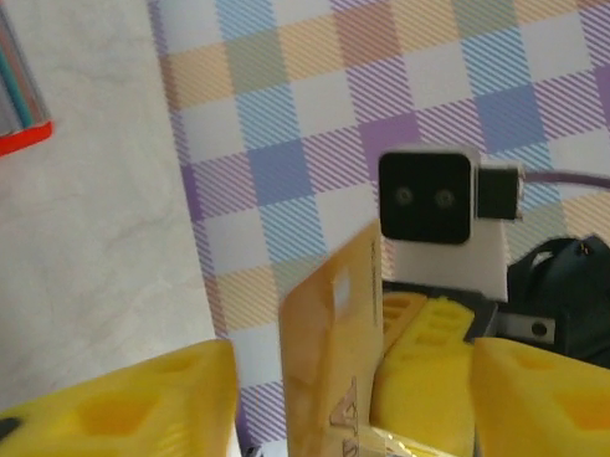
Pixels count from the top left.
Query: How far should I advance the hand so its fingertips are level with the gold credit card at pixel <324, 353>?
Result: 0.007 m.
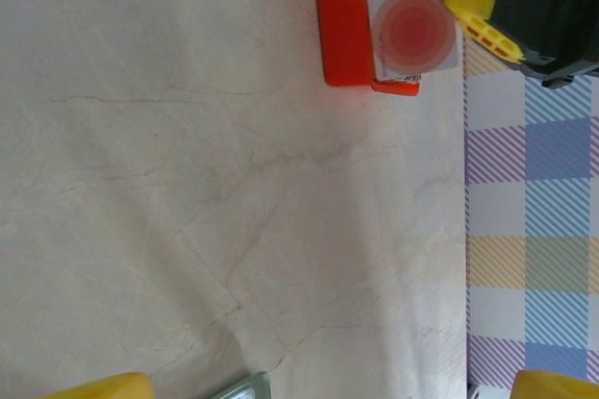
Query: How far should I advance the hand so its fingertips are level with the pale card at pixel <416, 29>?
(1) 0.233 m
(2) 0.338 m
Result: 1
